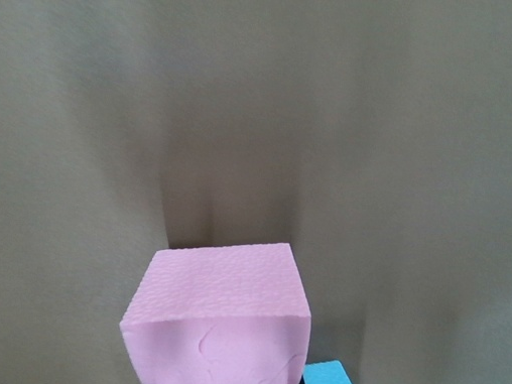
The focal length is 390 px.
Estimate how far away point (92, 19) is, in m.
0.151
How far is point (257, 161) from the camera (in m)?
0.184
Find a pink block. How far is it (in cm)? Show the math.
Position in the image: (216, 322)
Edges: (131, 359), (307, 349)
Apparent size = √((307 − 131)² + (359 − 349)²) = 176 px
Physical size ≈ 5.7 cm
Depth = focal length × physical size / apparent size = 390 × 5.7 / 176 = 12.6 cm
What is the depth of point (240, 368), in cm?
12.8
